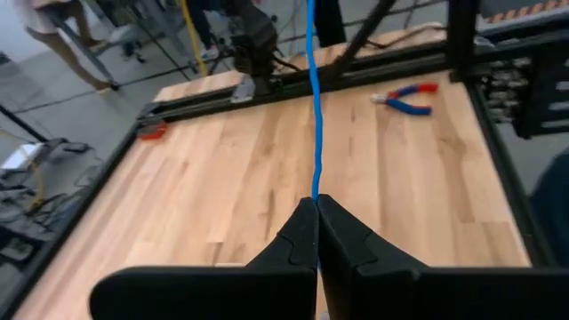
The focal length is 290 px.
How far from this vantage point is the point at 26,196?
7.268 feet

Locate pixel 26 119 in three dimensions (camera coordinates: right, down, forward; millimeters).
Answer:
(-3004, -497, 3287)

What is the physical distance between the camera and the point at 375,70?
0.538 meters

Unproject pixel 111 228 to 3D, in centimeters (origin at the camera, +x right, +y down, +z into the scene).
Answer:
(-31.8, 12.0, 51.9)

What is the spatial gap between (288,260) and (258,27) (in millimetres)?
531

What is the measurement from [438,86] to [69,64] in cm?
337.0

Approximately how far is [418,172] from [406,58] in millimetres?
263

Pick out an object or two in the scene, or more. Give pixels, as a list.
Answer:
- single strand [315,188]

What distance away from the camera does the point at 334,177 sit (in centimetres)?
42.7

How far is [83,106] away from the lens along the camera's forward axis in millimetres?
3025

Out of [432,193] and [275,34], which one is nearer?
[432,193]

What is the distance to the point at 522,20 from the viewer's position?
483 mm

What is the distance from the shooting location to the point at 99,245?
500 millimetres

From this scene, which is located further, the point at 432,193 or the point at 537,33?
the point at 537,33

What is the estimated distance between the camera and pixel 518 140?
55.9 centimetres

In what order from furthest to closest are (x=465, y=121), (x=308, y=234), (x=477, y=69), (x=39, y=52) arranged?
(x=39, y=52) > (x=477, y=69) > (x=465, y=121) > (x=308, y=234)

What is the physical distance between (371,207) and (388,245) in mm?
321

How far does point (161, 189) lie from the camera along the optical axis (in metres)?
0.544
